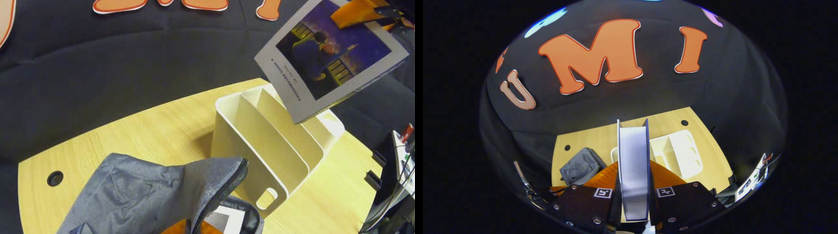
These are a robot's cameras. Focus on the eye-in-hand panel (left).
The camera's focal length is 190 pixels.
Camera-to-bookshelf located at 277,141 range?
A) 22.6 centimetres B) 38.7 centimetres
B
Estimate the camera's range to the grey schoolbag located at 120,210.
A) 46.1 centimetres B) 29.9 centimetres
B
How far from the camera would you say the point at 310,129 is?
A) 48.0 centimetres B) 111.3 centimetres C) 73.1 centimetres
A
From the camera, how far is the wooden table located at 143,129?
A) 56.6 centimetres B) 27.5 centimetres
A
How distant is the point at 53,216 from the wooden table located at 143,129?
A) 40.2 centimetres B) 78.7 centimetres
A
